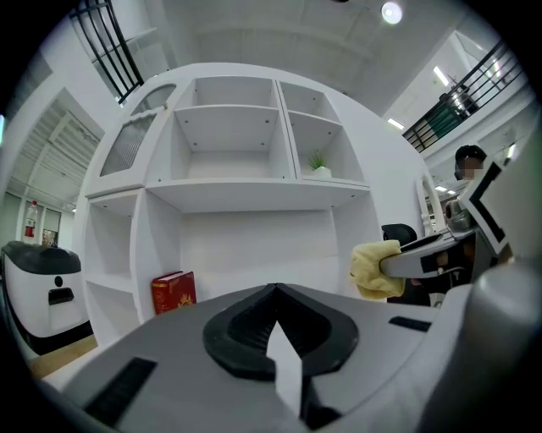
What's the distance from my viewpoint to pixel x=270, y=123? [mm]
The camera is 444 millimetres from pixel x=270, y=123.
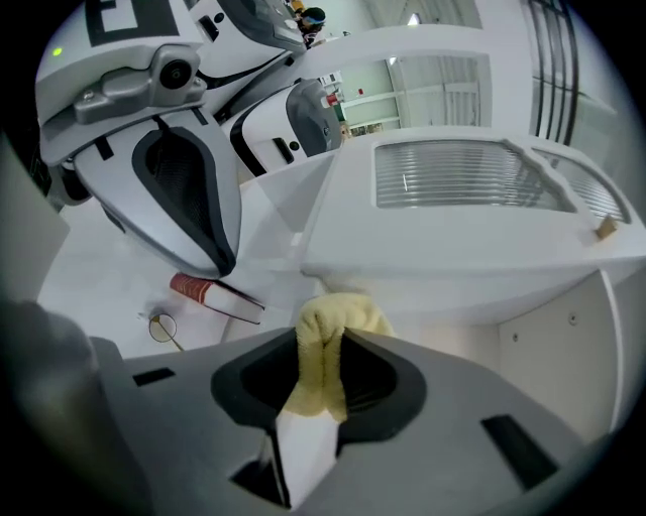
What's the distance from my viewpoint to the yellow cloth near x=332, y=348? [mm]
The camera is 95 millimetres from the yellow cloth near x=332, y=348.
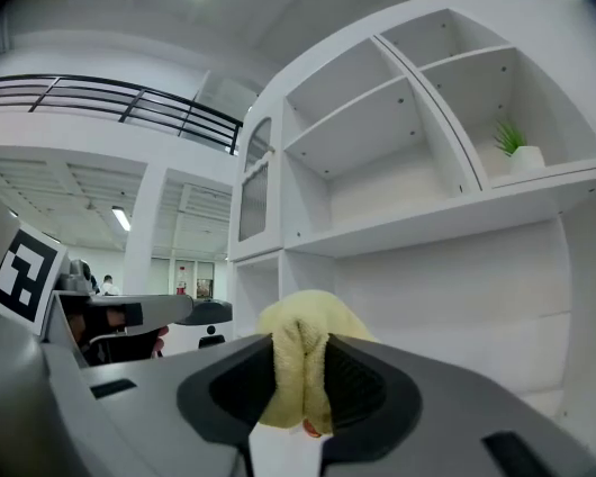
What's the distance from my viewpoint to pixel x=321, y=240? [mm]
The camera is 357 millimetres from pixel x=321, y=240.
